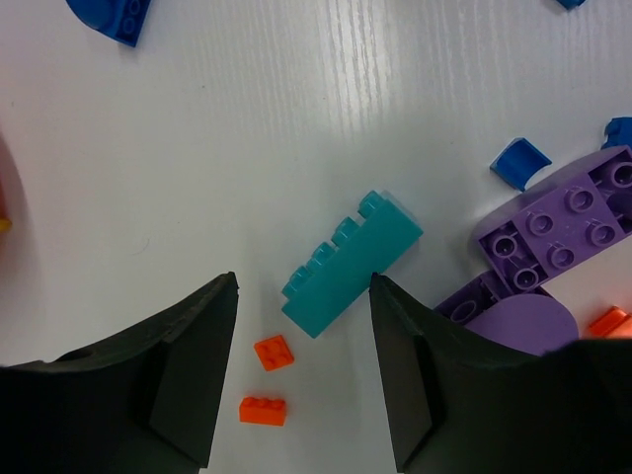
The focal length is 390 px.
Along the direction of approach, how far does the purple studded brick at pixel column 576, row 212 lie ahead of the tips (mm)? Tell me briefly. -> 19 mm along the approach axis.
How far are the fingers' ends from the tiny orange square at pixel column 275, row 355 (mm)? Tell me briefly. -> Estimated at 69 mm.
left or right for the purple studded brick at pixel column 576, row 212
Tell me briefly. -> I'd say right.
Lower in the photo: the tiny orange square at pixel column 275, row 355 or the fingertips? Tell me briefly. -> In the photo, the tiny orange square at pixel column 275, row 355 appears lower than the fingertips.
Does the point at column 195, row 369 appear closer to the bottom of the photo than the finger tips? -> Yes.
